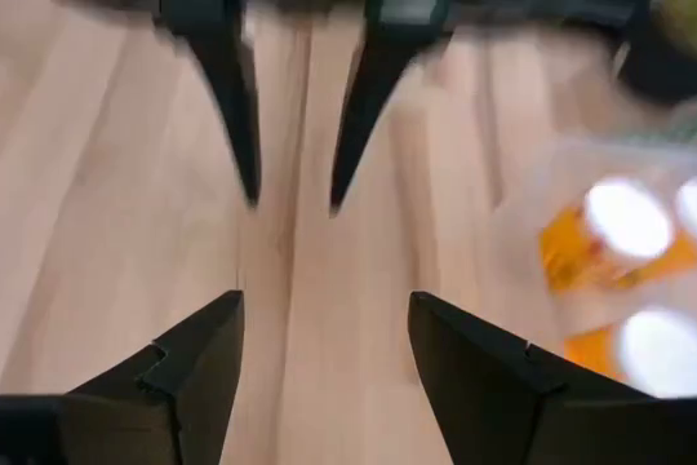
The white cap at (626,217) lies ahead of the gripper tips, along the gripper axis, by 11 centimeters.
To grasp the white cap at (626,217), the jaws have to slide right.
